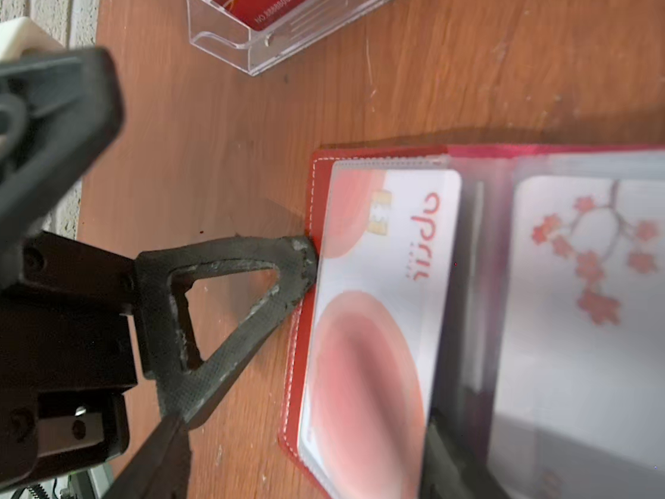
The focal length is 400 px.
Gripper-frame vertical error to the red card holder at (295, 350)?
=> 1.1 inches down
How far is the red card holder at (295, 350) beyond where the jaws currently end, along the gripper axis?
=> 2.0 inches
